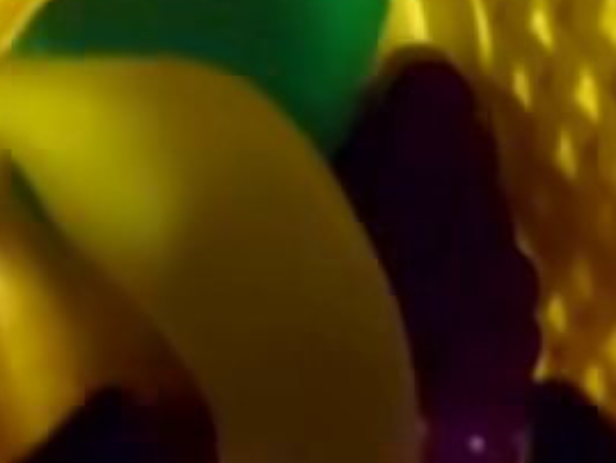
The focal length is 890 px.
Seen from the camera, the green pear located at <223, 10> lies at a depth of 5.8 in.
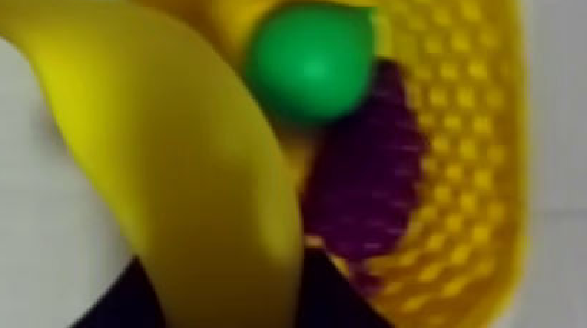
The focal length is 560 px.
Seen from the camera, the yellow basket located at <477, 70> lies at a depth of 10.6 in.
